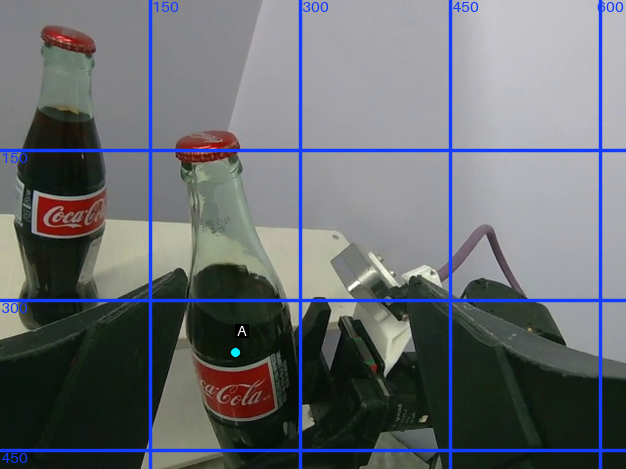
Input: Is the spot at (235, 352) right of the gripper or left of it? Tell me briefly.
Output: Left for the spot at (235, 352).
